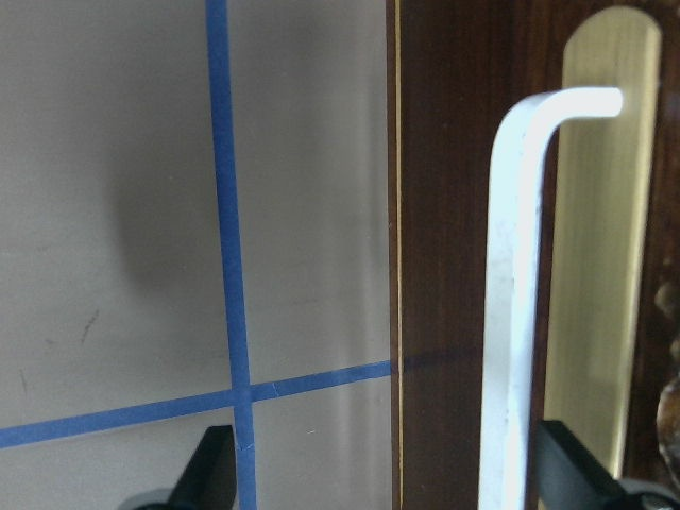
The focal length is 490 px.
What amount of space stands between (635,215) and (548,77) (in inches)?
2.29

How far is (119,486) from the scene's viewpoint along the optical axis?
0.257 metres

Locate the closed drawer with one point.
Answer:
(458, 213)

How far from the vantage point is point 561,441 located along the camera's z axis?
0.130 meters

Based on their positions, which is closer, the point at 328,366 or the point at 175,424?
the point at 175,424

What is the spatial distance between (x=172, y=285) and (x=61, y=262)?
51 mm

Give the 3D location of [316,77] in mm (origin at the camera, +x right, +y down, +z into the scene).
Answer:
(-14, -94, 258)

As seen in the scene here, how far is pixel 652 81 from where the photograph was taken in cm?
11.9

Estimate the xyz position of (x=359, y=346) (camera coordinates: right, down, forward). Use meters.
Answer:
(0.010, 0.054, 0.296)

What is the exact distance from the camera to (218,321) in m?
0.261

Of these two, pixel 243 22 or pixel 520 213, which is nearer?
pixel 520 213

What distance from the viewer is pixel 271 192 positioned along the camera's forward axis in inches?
10.23

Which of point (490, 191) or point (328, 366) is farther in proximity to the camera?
point (328, 366)

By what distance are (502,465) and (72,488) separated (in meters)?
0.219

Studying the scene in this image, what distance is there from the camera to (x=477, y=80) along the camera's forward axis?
0.634 feet

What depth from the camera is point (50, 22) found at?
212 millimetres

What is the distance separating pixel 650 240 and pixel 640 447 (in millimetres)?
57

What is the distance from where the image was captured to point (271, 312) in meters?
0.271
